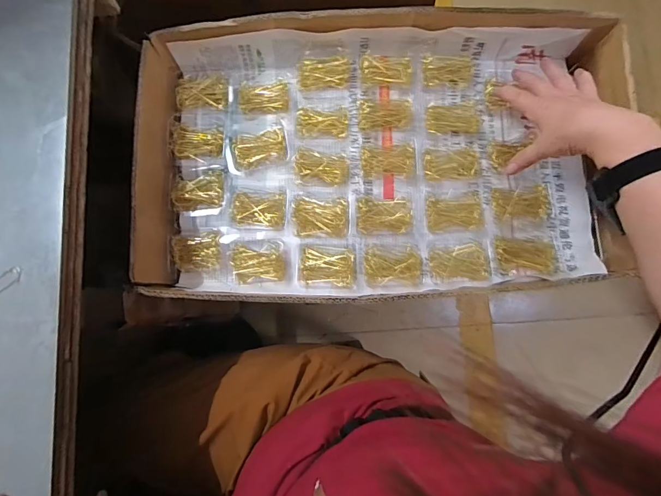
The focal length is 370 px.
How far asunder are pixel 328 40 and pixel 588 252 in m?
0.44

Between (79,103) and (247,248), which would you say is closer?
(79,103)

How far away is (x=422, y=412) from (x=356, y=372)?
0.10 meters

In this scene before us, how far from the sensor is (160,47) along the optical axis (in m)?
0.48

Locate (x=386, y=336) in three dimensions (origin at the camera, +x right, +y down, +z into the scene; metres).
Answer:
(0.170, 0.267, 1.119)

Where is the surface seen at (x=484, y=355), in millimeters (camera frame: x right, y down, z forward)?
(454, 317, 1099)

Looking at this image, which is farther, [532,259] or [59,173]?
[532,259]

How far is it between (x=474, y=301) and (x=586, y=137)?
791 millimetres

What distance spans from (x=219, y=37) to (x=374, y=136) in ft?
0.79

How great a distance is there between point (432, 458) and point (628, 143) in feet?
1.19

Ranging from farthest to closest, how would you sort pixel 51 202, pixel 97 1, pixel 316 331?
pixel 316 331 → pixel 97 1 → pixel 51 202

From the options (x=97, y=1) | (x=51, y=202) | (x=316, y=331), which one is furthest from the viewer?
(x=316, y=331)

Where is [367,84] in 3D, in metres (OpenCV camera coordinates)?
(0.052, -0.225, 0.515)

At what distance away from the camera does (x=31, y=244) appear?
0.37m

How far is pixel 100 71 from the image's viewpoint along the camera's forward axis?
0.70m

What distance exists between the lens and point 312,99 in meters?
0.53

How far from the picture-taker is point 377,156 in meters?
0.49

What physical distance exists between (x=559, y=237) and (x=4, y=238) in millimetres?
635

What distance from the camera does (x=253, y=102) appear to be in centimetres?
51.9

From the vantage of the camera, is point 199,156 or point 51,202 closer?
point 51,202

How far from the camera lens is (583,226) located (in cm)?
48.3

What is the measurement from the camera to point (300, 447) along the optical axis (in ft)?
1.35

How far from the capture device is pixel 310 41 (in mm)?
514
